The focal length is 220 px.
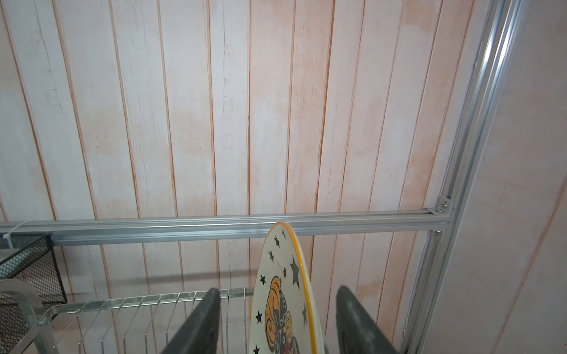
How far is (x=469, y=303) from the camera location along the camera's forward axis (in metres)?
0.47

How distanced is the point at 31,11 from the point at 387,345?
1.774ft

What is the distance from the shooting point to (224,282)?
0.48m

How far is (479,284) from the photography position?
451 millimetres

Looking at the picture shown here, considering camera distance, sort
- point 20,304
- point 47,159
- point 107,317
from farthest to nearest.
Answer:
point 107,317 > point 47,159 > point 20,304

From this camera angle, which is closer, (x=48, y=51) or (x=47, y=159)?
(x=48, y=51)

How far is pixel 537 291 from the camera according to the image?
36.7 centimetres

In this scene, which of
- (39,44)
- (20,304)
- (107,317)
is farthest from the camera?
(107,317)

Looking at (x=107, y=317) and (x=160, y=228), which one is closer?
(x=160, y=228)

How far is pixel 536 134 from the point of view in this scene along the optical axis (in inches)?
14.39

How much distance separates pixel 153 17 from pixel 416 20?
0.44 meters

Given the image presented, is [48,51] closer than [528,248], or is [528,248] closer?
[48,51]

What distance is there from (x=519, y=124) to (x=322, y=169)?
1.125ft

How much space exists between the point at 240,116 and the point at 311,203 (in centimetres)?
22.0

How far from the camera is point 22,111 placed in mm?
338

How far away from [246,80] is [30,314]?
40.7cm

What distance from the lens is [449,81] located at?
1.399 ft

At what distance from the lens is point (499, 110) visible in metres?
0.41

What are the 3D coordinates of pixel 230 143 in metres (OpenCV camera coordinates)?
(-0.100, -0.058, 0.407)

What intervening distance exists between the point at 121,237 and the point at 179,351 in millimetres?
416

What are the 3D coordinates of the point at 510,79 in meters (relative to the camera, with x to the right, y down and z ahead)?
(0.404, -0.163, 0.395)

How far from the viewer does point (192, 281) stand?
0.47m

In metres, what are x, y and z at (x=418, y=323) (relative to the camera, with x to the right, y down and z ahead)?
(0.342, 0.347, 0.564)
